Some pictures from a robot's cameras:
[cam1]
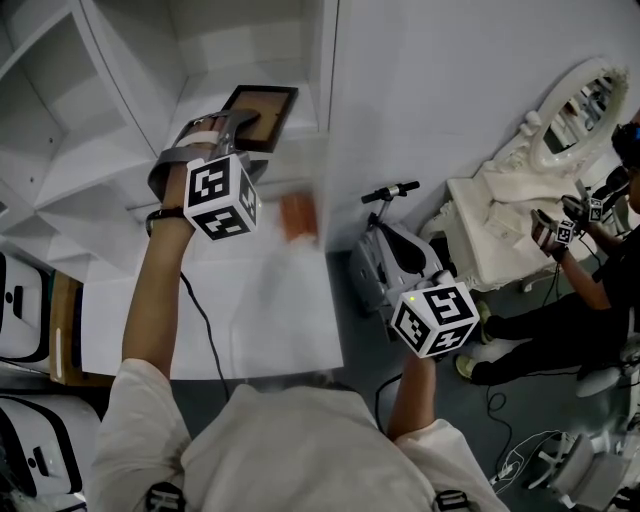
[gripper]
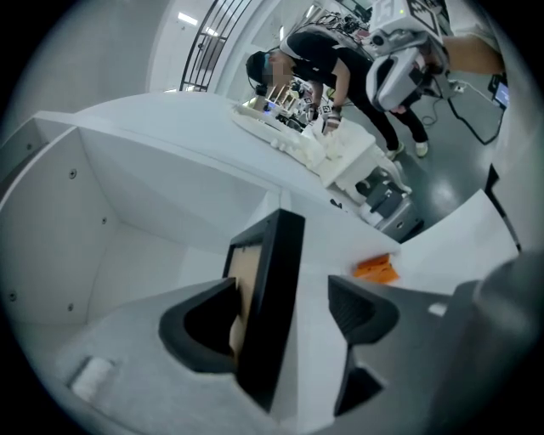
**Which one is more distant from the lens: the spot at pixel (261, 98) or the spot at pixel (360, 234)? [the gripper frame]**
spot at pixel (261, 98)

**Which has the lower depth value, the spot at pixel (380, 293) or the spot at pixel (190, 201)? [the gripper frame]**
spot at pixel (380, 293)

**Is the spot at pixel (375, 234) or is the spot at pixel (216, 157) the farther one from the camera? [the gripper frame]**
spot at pixel (375, 234)

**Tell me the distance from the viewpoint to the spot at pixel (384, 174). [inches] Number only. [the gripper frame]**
42.7

